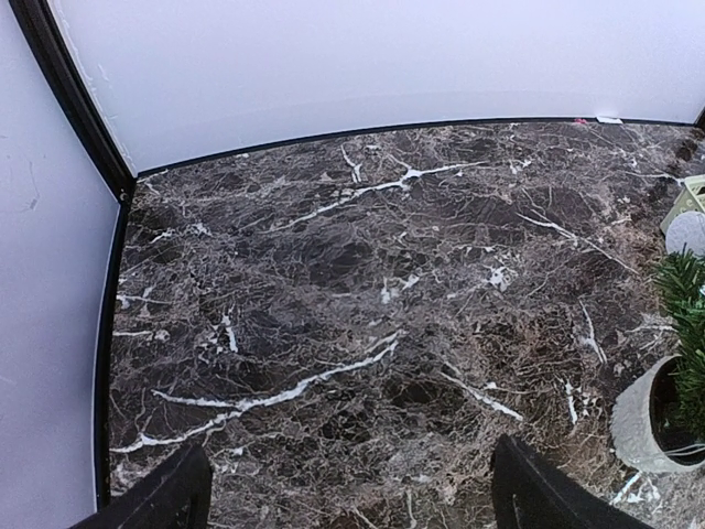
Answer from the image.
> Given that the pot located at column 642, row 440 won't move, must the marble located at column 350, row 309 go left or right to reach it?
right
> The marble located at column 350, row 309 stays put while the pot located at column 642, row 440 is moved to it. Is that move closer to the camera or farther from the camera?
farther
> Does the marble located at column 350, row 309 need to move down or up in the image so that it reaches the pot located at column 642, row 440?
down
